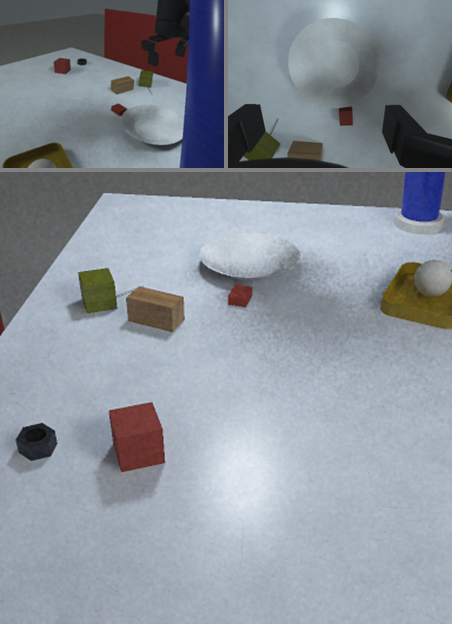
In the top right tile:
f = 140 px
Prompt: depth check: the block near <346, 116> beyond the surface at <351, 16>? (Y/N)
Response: Y

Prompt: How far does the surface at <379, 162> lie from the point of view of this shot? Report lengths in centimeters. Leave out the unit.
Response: 38.1

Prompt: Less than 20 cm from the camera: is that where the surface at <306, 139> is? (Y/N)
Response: N

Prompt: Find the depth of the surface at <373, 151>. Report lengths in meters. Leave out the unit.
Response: 0.367

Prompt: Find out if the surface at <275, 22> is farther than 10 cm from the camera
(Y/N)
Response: Y

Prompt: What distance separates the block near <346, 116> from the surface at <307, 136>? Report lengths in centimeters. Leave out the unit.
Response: 12.1

